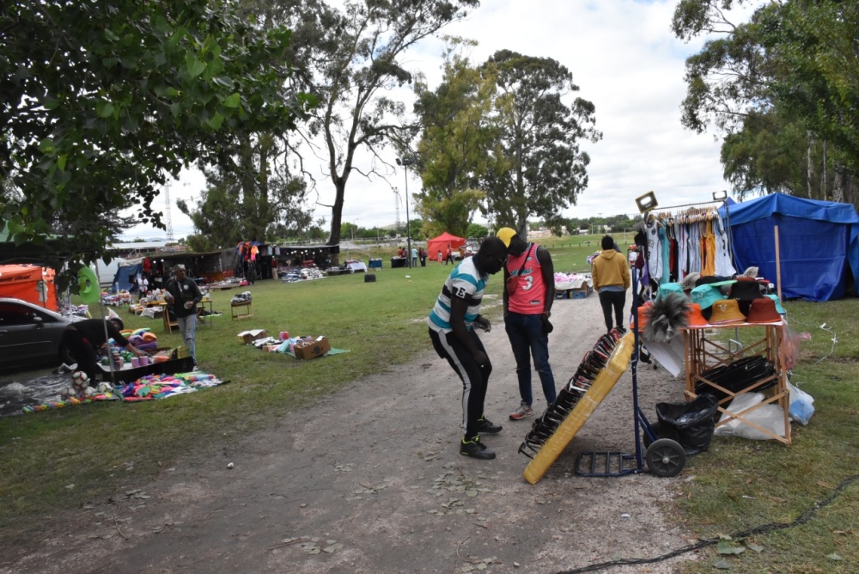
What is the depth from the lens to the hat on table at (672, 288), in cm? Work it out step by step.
Edge pixels: (656, 292), (683, 289)
Real size across the view ≈ 23.9 cm
Size in pixels = √((683 - 656)² + (292 - 289)²) = 27 px
Focal length ≈ 560 px
Depth = focal length × real size / size in pixels = 560 × 23.9 / 27 = 495.7 cm
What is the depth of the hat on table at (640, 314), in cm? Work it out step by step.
Edge pixels: (648, 301), (639, 331)
Real size across the view ≈ 26.2 cm
Size in pixels = √((648 - 639)² + (331 - 301)²) = 31 px
Depth = focal length × real size / size in pixels = 560 × 26.2 / 31 = 473.3 cm
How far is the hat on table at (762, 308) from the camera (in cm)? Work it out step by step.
Edge pixels: (746, 316), (781, 316)
Real size across the view ≈ 28.1 cm
Size in pixels = 781 - 746 = 35 px
Depth = focal length × real size / size in pixels = 560 × 28.1 / 35 = 449.6 cm
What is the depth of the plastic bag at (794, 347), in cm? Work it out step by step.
Edge pixels: (786, 324), (786, 370)
Real size across the view ≈ 40.7 cm
Size in pixels = 370 - 324 = 46 px
Depth = focal length × real size / size in pixels = 560 × 40.7 / 46 = 495.5 cm
